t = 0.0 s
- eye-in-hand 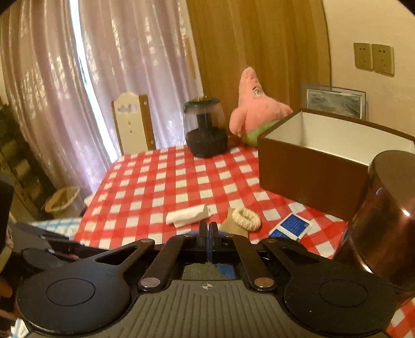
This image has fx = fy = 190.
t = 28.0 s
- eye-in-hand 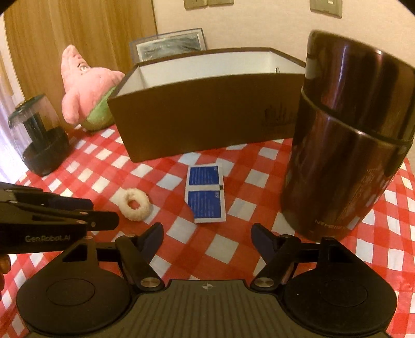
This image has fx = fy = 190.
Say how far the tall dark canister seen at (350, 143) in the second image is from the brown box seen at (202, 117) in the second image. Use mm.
201
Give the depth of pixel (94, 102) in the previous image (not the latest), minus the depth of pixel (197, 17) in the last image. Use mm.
811
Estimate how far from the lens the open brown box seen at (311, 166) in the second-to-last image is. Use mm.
284
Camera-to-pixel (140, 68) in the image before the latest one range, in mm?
1204
